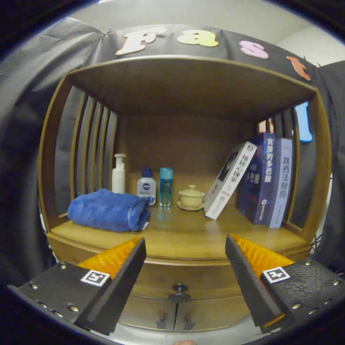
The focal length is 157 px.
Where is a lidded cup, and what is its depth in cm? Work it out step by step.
Location: (191, 197)
Edge pixels: (178, 196), (202, 200)
Span in the image = sqrt((202 - 178)**2 + (200 - 196)**2) = 24 px
Actual span ~ 7.2 cm
Distance = focal length * actual span / span in the image = 157 * 7.2 / 24 = 47.1 cm
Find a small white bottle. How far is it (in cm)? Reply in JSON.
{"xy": [146, 187], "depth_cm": 48.9}
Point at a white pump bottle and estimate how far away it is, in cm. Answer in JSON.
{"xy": [119, 173], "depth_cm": 46.9}
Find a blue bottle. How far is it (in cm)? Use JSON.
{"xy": [166, 186], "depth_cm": 48.0}
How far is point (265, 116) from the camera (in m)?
0.447
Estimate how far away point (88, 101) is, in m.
0.312
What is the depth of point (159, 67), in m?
0.225
